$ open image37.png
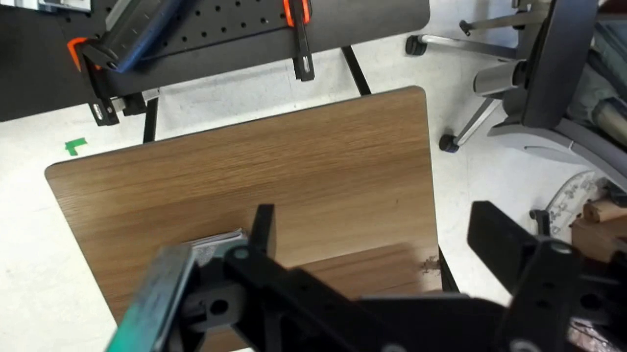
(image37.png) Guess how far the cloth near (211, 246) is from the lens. 61.6 centimetres
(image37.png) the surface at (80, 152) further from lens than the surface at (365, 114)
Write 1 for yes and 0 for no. 1
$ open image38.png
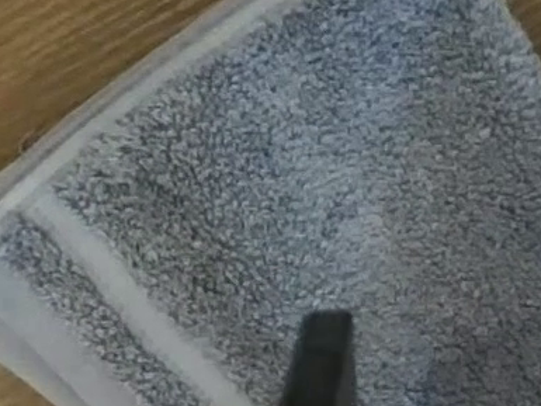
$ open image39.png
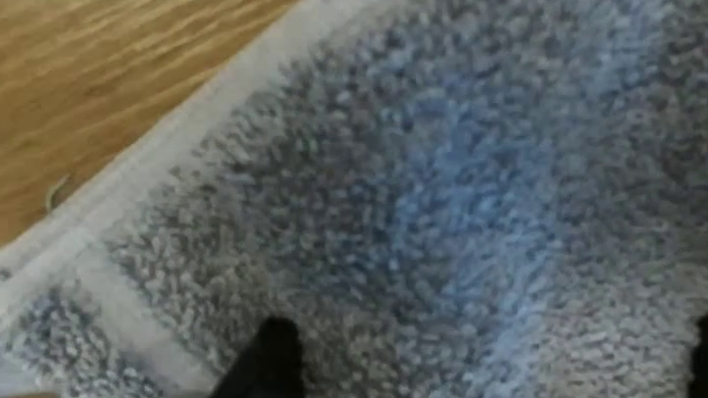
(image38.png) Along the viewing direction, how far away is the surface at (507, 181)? 27.1 centimetres
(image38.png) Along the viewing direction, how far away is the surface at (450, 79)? 26.5 centimetres
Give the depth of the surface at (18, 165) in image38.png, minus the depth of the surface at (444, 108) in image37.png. -100.9 centimetres
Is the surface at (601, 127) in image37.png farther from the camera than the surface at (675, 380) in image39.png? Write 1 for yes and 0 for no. 1
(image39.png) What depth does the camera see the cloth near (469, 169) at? 13.9 centimetres
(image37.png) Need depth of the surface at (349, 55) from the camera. 110.2 centimetres
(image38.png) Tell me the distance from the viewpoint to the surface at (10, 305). 31.1 centimetres
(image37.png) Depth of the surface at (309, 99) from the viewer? 122.5 centimetres
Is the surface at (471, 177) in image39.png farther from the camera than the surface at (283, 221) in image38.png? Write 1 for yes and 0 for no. 0
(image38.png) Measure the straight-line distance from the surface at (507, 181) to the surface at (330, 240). 5.1 centimetres
